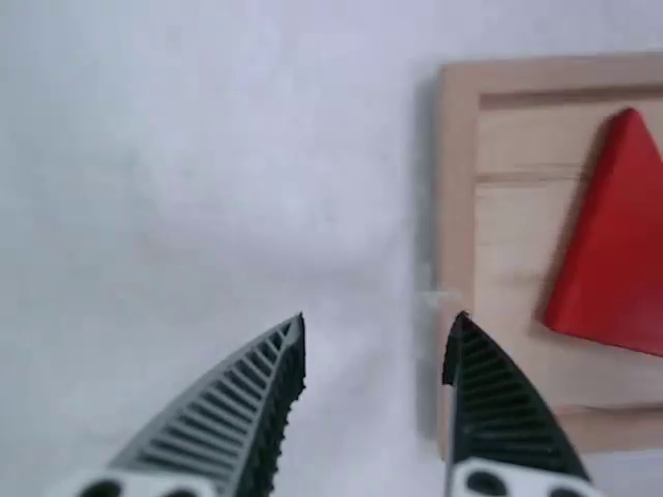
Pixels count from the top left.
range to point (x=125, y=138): 14.2 centimeters
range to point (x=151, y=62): 13.9 centimeters
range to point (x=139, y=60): 13.9 centimeters
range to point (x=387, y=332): 14.8 centimeters
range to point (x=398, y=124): 14.0 centimeters
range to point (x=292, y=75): 13.9 centimeters
